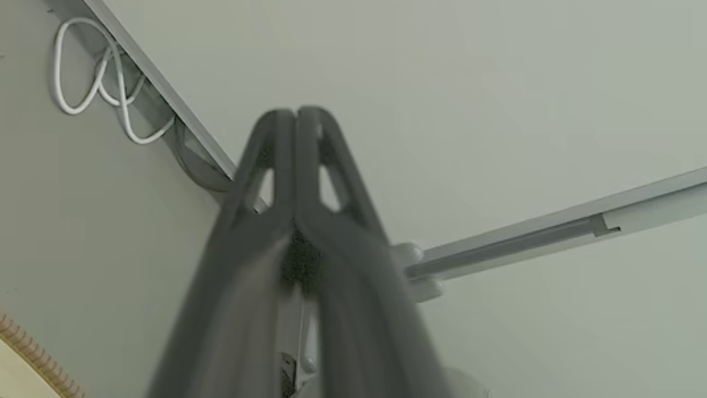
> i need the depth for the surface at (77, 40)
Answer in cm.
Approximately 78.4 centimeters.
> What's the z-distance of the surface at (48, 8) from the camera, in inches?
That's 29.8 inches.
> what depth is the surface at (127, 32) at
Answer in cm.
Roughly 76.2 centimeters.
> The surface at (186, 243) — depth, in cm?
Its depth is about 88.6 centimeters.
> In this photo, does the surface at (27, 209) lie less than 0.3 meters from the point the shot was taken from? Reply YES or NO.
NO
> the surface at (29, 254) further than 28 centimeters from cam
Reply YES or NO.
YES
